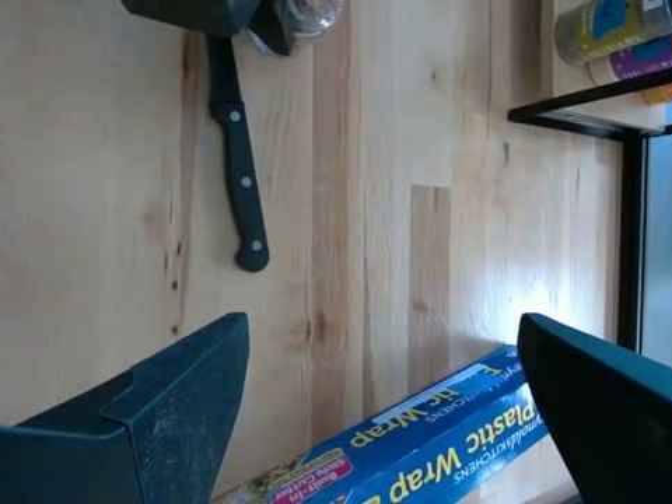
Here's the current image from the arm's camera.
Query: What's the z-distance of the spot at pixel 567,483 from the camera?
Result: 47.8 centimeters
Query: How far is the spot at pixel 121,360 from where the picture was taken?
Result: 25.5 centimeters
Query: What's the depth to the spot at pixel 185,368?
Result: 7.5 centimeters
